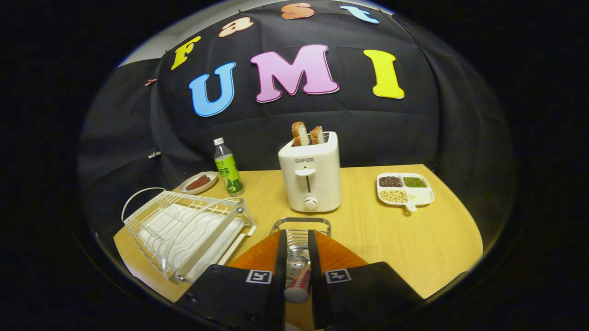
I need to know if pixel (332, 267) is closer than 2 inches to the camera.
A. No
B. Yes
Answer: A
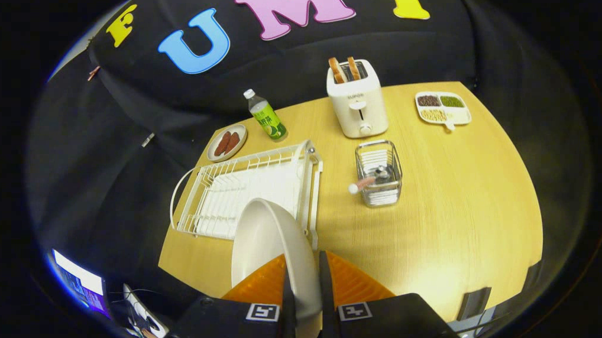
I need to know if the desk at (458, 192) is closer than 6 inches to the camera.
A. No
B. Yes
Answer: A
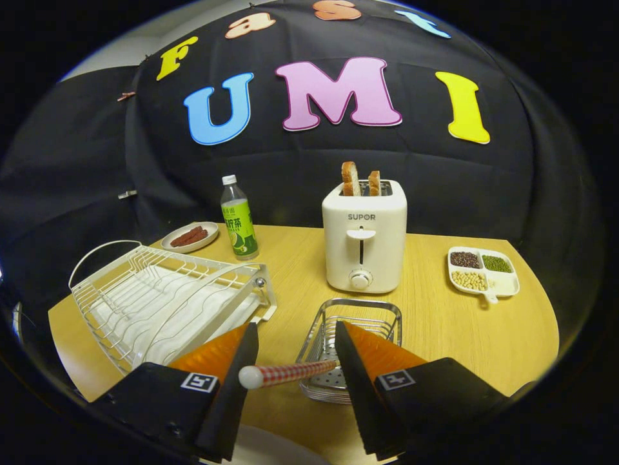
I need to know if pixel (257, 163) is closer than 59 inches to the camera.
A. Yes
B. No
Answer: A
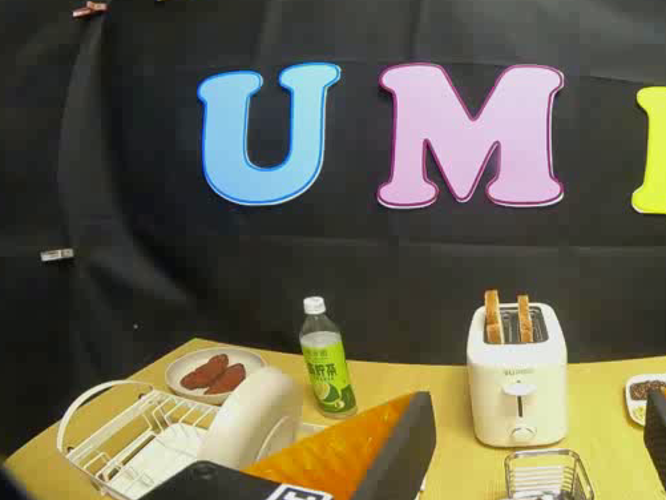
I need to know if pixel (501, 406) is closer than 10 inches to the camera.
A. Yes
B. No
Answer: B
